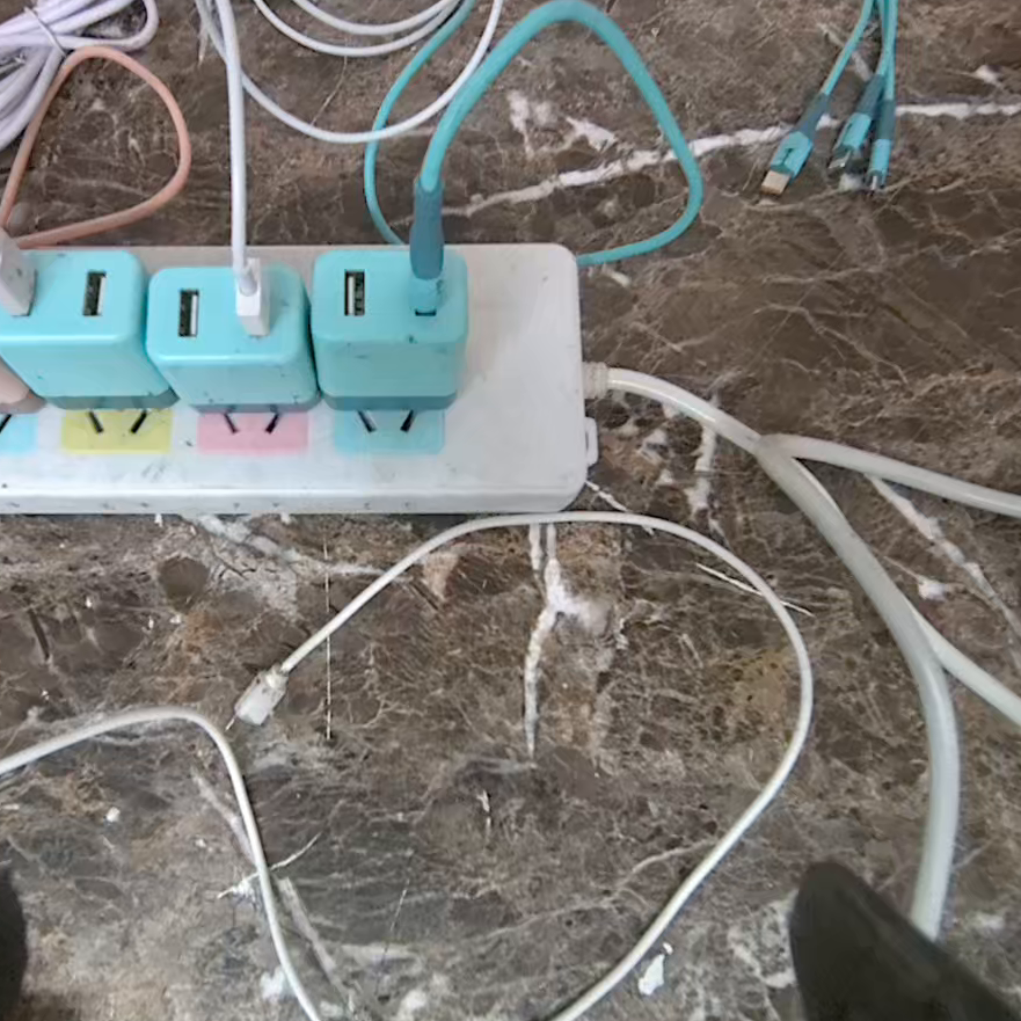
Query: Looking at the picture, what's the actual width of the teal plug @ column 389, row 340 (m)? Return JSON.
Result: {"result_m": 0.039}
